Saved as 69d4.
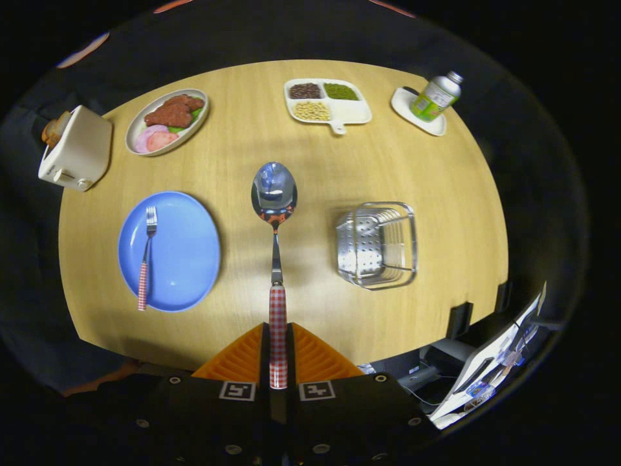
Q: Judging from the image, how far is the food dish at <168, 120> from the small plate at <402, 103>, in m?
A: 0.495 m
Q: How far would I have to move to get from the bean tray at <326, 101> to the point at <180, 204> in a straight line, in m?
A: 0.338 m
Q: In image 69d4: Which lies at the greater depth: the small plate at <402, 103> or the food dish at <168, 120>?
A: the small plate
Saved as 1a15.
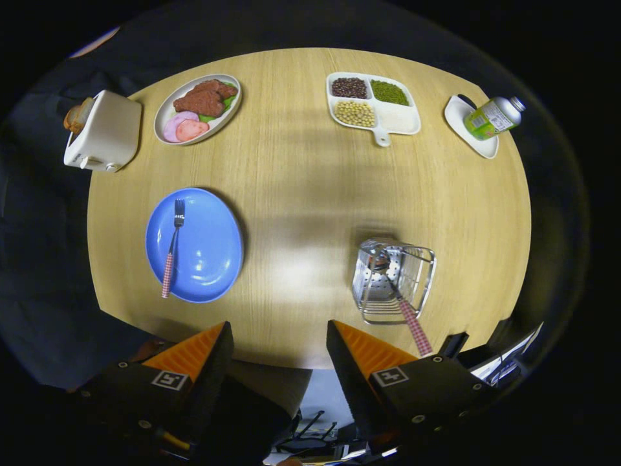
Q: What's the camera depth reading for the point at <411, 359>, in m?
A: 0.080 m
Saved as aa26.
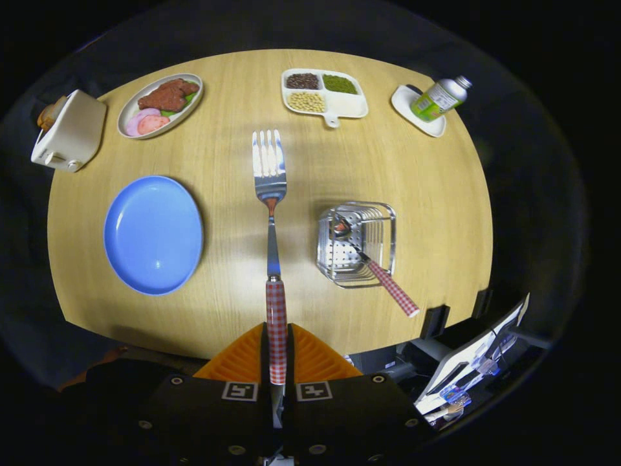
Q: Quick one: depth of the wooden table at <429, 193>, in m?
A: 0.344 m
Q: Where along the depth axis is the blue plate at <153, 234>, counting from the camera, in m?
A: 0.274 m
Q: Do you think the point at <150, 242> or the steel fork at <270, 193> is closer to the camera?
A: the steel fork at <270, 193>
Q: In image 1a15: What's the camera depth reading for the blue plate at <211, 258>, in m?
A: 0.321 m
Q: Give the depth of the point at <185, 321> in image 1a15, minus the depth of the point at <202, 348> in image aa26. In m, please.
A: 0.054 m
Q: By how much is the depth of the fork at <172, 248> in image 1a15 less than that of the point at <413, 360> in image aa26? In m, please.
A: 0.410 m
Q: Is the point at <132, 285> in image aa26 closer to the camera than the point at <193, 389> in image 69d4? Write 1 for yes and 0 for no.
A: 0
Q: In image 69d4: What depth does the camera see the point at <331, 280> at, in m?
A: 0.306 m
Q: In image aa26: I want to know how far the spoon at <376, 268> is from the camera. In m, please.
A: 0.239 m
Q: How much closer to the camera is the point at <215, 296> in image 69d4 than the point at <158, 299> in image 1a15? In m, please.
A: 0.057 m
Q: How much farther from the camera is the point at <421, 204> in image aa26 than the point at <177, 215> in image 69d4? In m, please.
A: 0.050 m
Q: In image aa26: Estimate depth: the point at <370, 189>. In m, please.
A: 0.328 m
